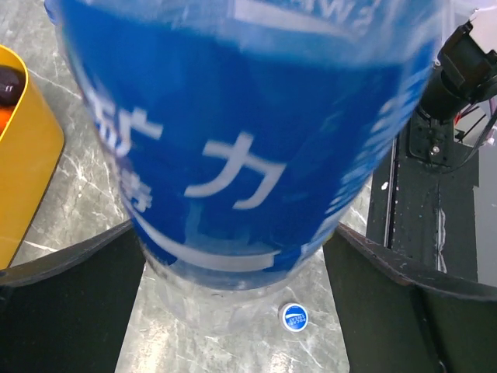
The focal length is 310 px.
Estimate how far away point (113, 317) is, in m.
0.110
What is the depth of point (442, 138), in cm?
45.6
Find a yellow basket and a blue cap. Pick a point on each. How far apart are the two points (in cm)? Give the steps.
Yellow basket: pixel (32, 139), depth ~ 30.9 cm
Blue cap: pixel (293, 318), depth ~ 33.4 cm
Gap in the image plane ~ 33.4 cm
Depth gap = 33.4 - 30.9 = 2.5 cm
Distance = sqrt(gap in the image plane**2 + depth gap**2) = sqrt(33.4**2 + 2.5**2) = 33.5 cm
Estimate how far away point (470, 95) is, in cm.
39.2
